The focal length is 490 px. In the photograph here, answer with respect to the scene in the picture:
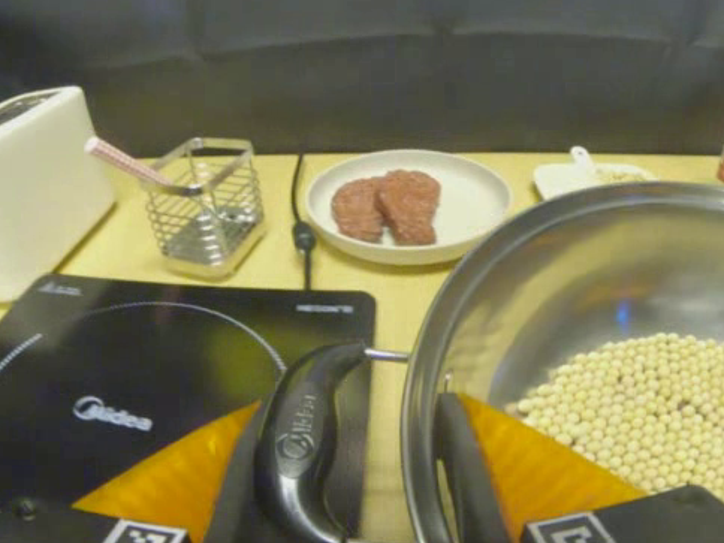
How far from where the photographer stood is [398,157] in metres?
0.557

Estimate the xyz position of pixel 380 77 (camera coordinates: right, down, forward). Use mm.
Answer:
(26, -281, 565)

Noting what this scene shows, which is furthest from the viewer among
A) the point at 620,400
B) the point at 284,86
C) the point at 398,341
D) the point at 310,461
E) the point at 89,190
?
the point at 284,86

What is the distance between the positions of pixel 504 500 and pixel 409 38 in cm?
58.4

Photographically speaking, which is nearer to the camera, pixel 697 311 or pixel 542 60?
pixel 697 311

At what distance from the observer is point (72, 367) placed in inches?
10.43

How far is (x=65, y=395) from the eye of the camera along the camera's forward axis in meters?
0.245

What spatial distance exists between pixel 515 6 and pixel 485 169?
9.47 inches

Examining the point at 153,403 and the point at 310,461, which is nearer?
the point at 310,461

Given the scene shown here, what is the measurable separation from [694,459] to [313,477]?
6.90 inches

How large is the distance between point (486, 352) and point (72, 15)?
70.6 cm

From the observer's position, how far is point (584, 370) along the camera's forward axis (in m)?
0.218

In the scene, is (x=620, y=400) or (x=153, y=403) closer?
(x=620, y=400)

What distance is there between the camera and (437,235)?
467 millimetres

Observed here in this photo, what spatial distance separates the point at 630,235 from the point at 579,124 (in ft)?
1.480

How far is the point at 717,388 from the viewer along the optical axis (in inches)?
7.59

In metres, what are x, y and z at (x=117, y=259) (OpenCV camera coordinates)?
(-0.258, -0.006, 0.462)

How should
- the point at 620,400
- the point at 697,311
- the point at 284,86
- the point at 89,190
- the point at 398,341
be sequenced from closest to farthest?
the point at 620,400
the point at 697,311
the point at 398,341
the point at 89,190
the point at 284,86

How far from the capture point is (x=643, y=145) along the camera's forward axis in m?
0.601

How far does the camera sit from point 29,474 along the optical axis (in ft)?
0.636

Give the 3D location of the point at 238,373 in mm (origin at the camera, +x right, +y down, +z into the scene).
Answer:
(-71, 70, 270)

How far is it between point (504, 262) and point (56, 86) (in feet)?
2.349

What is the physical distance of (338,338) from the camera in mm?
294
